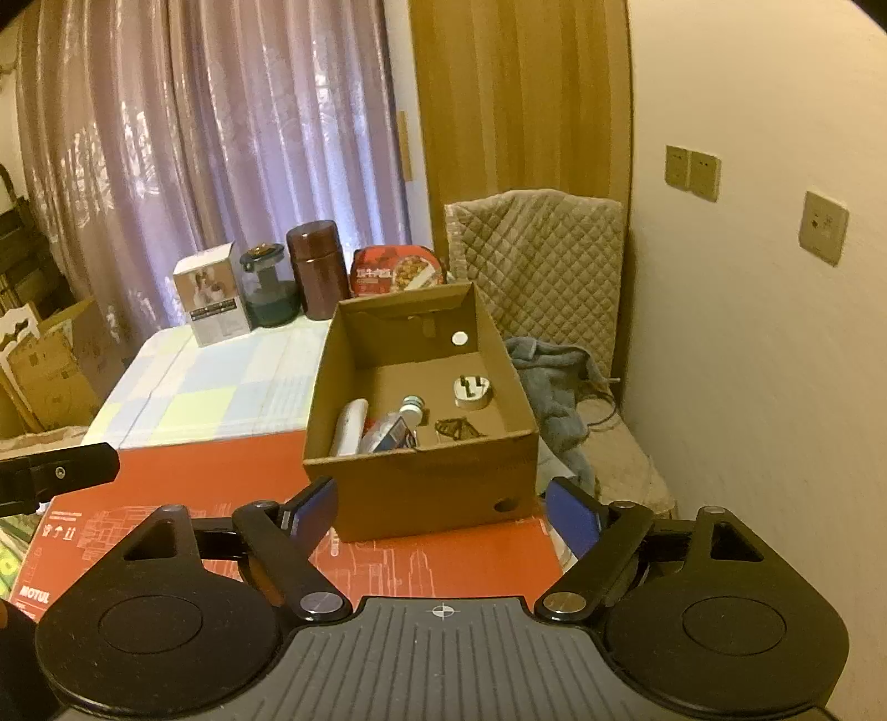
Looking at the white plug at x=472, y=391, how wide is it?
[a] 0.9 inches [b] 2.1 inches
b
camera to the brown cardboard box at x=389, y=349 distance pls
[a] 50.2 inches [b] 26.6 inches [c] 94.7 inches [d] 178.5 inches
b
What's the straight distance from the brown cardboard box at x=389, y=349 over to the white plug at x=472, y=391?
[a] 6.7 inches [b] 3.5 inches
a
